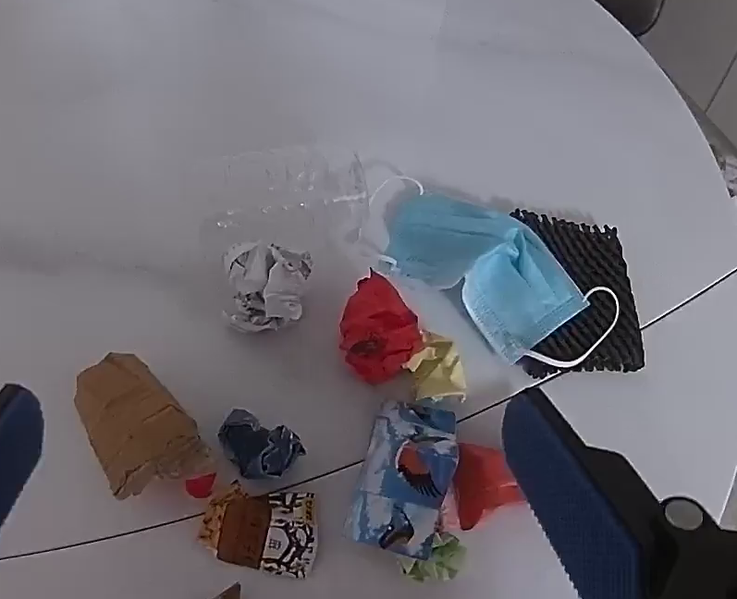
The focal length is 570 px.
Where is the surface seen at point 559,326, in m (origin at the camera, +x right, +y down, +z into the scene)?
(0.127, 0.020, 0.358)

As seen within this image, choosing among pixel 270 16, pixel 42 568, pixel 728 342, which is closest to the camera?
pixel 42 568

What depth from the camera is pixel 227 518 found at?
0.922 ft

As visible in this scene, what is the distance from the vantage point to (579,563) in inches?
3.23

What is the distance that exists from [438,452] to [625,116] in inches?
16.60

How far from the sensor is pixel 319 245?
1.309ft

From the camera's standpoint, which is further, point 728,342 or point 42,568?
point 728,342

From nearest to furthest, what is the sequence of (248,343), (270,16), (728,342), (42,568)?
(42,568), (248,343), (728,342), (270,16)

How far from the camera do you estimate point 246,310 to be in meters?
0.34

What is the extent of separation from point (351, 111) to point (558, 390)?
0.29 meters

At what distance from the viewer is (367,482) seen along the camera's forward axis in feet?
0.91

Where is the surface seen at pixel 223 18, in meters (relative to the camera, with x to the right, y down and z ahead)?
(-0.145, -0.294, 0.525)

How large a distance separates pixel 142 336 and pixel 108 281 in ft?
0.17

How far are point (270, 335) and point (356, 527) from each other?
0.470ft

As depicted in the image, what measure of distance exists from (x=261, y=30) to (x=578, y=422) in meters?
0.46

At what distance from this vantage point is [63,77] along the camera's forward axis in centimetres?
46.0

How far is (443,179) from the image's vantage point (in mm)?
445

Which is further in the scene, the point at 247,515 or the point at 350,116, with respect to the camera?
the point at 350,116

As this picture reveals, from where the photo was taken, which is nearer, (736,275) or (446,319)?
(446,319)

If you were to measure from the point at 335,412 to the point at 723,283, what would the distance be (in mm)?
358

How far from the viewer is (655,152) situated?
0.50 m

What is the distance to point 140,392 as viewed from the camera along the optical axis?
0.27 metres

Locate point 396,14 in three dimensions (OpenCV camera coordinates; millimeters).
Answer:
(39, -305, 557)
